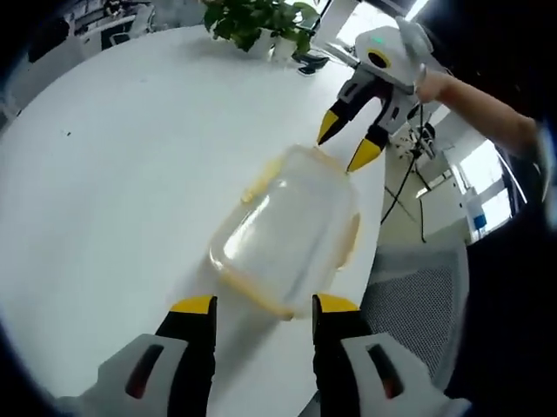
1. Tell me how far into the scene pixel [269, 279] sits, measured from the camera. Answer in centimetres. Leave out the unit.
20.6
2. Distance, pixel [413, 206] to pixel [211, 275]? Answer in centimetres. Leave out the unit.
268.5
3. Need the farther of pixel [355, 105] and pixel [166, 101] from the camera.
pixel [166, 101]
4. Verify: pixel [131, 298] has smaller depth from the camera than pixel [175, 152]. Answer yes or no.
yes
